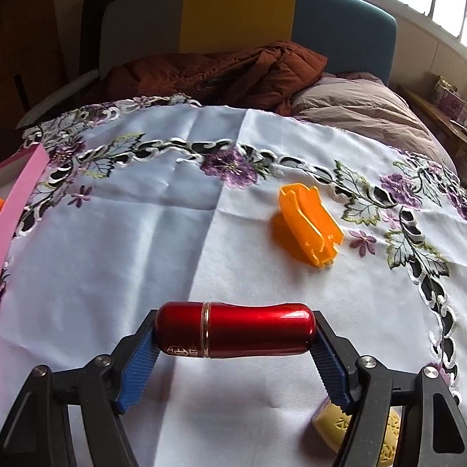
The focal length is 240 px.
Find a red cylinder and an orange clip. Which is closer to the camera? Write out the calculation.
Red cylinder: at (188, 329), depth: about 9.2 cm
Orange clip: at (307, 218), depth: about 16.4 cm
Depths: 9.2 < 16.4
Answer: red cylinder
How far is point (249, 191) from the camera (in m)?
0.205
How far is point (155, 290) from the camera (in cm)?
14.8
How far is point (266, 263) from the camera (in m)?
0.168
